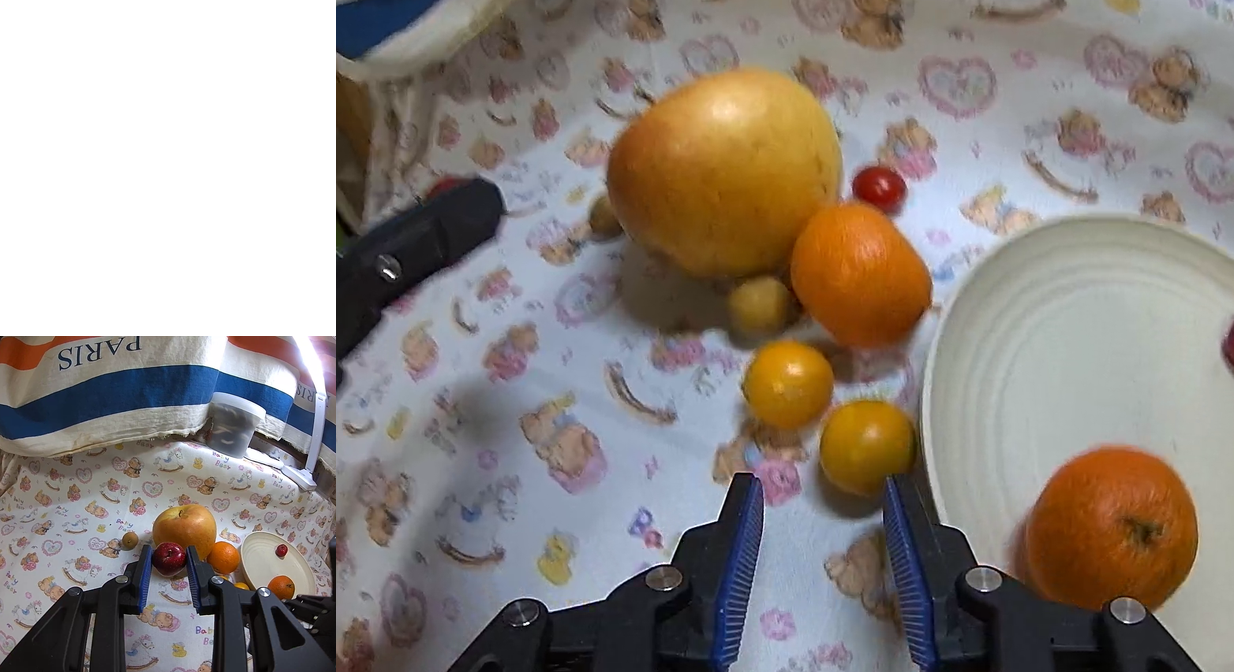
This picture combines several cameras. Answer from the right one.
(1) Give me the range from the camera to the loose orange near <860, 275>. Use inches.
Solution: ~5.7in.
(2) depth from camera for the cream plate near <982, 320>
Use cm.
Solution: ~15.6cm.
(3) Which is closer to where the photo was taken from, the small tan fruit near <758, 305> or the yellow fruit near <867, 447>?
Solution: The yellow fruit.
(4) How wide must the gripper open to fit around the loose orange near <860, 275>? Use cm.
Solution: ~4.9cm.
